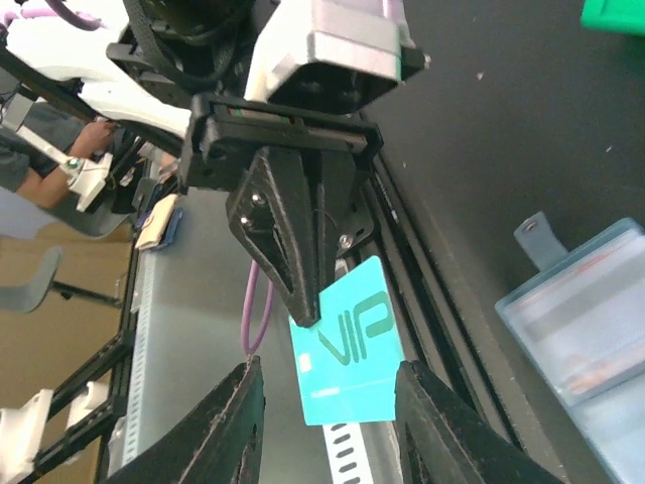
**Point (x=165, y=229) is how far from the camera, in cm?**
approximately 74.8 centimetres

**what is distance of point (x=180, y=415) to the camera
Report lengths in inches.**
approximately 20.2 inches

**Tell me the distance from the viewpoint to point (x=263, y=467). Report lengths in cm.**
approximately 38.5 centimetres

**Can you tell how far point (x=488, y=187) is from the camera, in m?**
approximately 0.340 metres

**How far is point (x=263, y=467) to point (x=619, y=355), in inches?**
approximately 12.6 inches

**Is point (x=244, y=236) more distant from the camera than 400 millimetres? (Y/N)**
N

